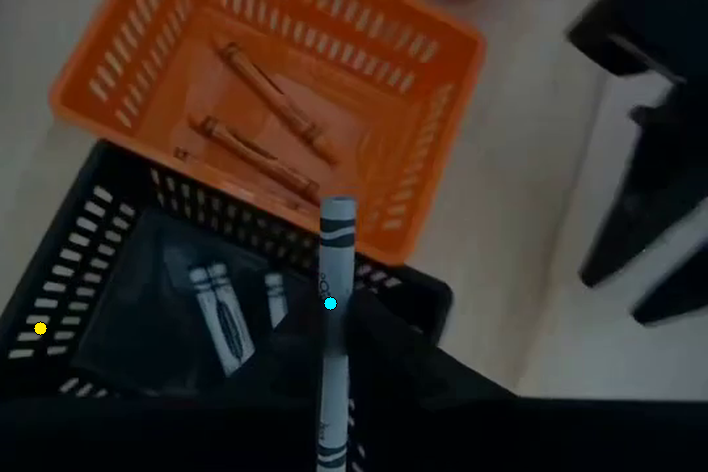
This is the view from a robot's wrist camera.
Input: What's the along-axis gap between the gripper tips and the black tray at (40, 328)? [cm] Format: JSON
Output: {"value_cm": 4.5}
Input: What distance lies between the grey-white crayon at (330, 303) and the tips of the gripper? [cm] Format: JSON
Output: {"value_cm": 1.1}
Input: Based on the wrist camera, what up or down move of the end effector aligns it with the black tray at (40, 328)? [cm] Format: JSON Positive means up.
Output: {"up_cm": -3.4}
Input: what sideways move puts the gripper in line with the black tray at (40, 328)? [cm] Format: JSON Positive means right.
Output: {"right_cm": -10.8}
